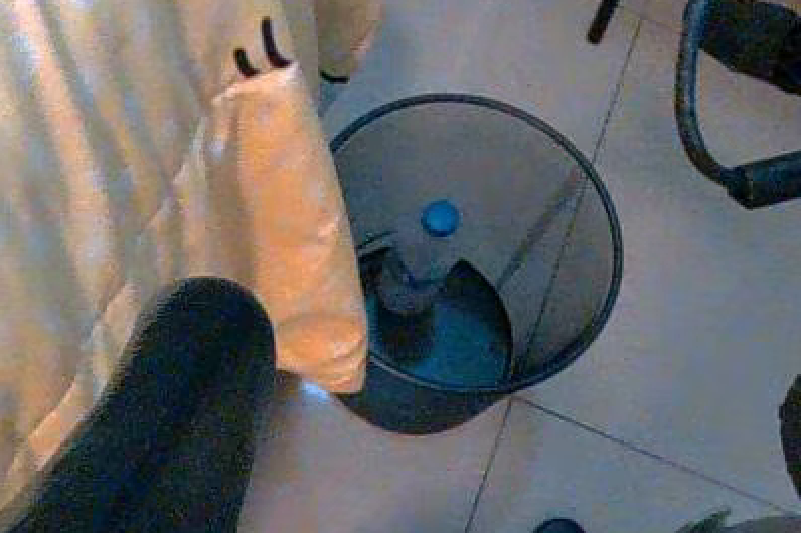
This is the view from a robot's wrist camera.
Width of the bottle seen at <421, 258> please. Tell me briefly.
Something like 5.4 centimetres.

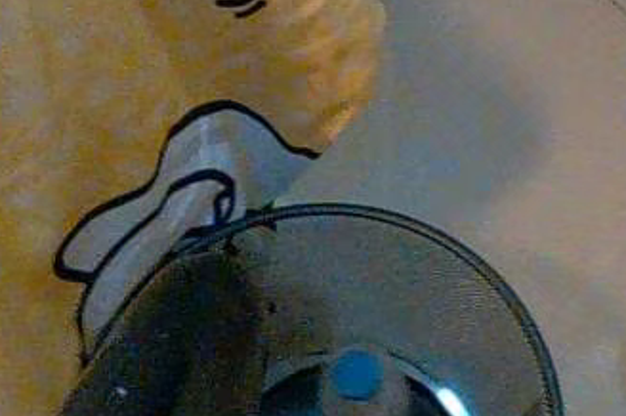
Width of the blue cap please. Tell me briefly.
Something like 3.2 centimetres.

